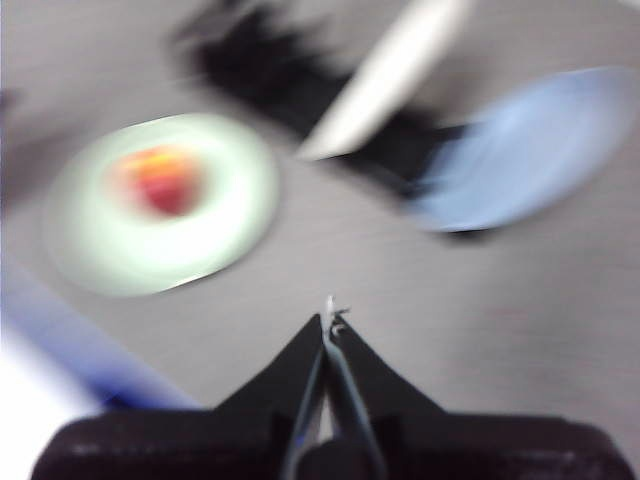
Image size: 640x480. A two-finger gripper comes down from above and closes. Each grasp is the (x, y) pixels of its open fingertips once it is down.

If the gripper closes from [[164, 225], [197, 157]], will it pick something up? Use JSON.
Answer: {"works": false, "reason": "slips"}

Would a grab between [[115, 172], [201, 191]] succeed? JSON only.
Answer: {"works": true}

